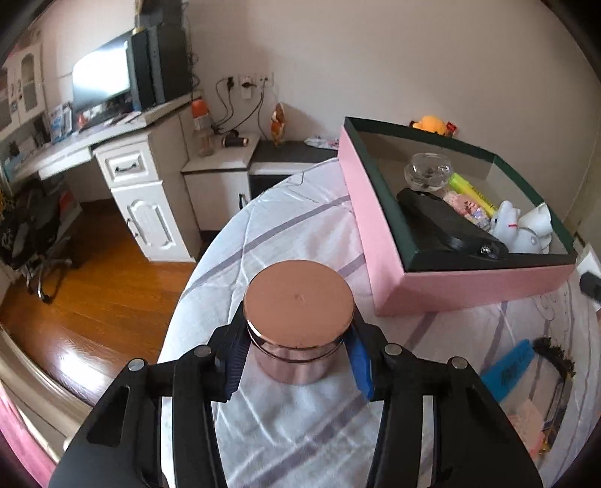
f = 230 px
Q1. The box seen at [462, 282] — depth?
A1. About 11.0cm.

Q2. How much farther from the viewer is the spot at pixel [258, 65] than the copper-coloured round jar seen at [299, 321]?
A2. About 75.8cm.

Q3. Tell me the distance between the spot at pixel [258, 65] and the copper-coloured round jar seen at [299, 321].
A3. About 118.2cm.

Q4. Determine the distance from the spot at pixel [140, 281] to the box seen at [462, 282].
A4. About 123.7cm.

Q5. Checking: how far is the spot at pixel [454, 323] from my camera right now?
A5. About 12.7cm.

